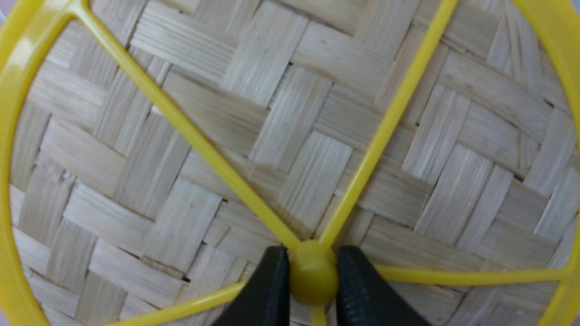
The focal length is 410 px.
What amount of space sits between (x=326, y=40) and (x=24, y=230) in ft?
0.35

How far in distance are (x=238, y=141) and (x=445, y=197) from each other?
0.06 m

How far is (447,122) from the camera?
11.5cm

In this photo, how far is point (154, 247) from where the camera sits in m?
0.12

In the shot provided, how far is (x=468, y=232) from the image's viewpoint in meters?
0.12

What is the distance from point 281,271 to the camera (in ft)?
0.32

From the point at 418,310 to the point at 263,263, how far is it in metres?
0.05

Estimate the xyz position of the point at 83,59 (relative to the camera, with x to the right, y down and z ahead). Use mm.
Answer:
(-60, -31, 115)

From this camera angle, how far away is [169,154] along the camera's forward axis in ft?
0.40

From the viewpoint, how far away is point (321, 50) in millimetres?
110

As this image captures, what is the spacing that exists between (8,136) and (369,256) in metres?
0.11

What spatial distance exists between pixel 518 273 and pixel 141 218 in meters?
0.12

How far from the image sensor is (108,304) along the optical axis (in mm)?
128

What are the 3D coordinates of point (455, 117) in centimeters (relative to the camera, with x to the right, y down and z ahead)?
(4.4, -1.5, 11.4)

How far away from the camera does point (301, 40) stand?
0.11 metres

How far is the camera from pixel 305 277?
10.5 centimetres

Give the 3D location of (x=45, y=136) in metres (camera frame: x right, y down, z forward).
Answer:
(-0.076, -0.010, 0.123)
